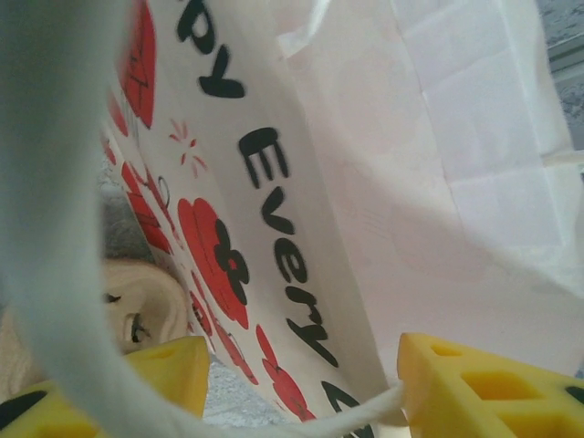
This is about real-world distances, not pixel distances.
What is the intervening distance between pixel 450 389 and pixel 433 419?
0.039 ft

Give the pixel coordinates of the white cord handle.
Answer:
[356,418]

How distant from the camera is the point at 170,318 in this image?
24.9cm

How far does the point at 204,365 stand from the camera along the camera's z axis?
9.1 centimetres

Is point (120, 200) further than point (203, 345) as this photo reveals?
Yes

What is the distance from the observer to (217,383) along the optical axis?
0.325 m

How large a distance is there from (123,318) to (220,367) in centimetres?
10.4

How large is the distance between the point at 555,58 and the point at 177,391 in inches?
26.99

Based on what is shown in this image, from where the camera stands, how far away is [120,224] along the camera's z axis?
0.292m

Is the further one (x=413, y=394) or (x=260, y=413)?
(x=260, y=413)

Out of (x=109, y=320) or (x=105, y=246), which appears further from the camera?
(x=105, y=246)

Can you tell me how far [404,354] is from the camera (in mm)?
87

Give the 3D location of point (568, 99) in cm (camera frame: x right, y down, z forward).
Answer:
(41.9, -18.4, 54.4)

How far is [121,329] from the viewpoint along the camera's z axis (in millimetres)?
268

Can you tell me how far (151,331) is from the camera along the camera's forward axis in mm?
256

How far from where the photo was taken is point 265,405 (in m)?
0.348

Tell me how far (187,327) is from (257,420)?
0.153 meters

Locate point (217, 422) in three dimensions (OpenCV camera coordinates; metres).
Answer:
(-0.072, 0.185, 0.323)
